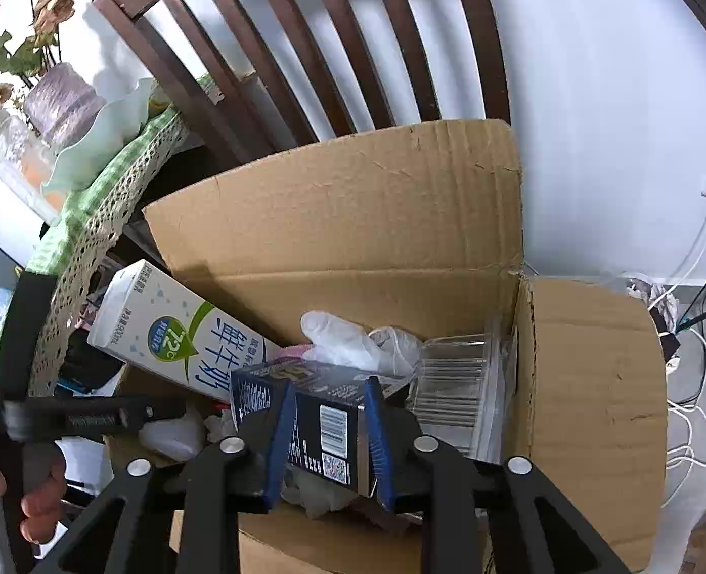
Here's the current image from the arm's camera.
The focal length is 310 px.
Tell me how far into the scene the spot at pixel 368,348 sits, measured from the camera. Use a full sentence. The spot at pixel 368,348 lies at roughly 22.2 centimeters from the camera.
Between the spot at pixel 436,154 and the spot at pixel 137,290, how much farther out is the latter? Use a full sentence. The extra depth of the spot at pixel 137,290 over the spot at pixel 436,154 is 4.4 centimeters.
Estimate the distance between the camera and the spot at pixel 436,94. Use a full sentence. Judging by eye, the spot at pixel 436,94 is 26.0 centimeters from the camera.
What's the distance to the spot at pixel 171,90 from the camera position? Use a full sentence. The distance from the camera to the spot at pixel 171,90 is 27.8 centimeters.
